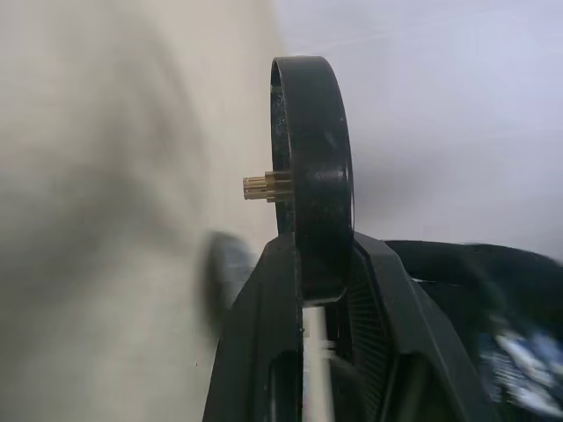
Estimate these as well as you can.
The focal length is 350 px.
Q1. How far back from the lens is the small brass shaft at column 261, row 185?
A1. 12.8 cm

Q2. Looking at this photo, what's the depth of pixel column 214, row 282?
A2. 18.6 cm

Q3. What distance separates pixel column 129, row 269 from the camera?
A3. 11.8 cm

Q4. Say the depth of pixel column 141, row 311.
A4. 12.0 cm

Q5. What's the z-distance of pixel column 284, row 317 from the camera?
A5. 6.4 cm

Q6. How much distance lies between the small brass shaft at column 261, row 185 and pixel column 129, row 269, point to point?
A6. 5.4 cm

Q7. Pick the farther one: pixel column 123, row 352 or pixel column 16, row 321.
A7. pixel column 123, row 352

